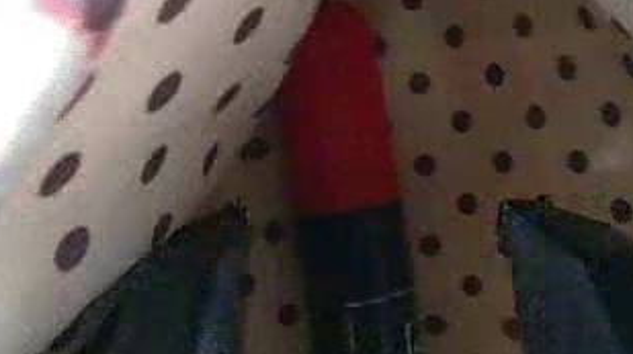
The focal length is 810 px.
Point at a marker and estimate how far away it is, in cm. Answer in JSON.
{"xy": [345, 191], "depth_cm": 11.9}
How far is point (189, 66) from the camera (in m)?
0.077
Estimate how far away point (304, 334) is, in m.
0.129
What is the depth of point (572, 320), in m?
0.078
